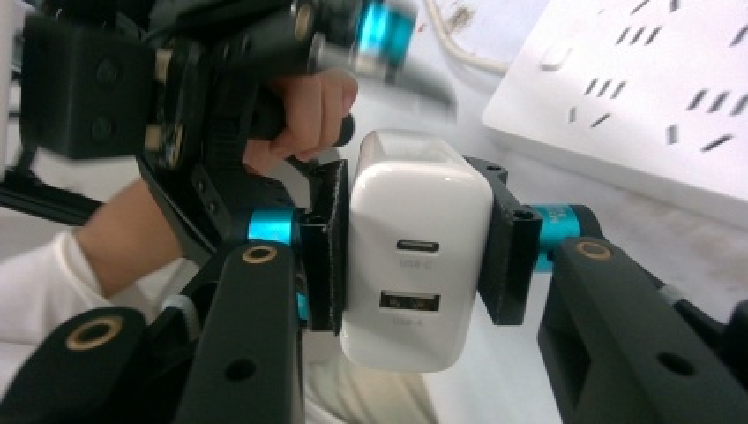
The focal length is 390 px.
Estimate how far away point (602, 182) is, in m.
0.180
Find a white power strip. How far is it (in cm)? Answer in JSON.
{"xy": [620, 101], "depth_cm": 15.7}
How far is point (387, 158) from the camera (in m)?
0.090
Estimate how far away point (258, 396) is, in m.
0.046
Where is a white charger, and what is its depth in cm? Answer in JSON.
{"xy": [422, 196], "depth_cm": 8.6}
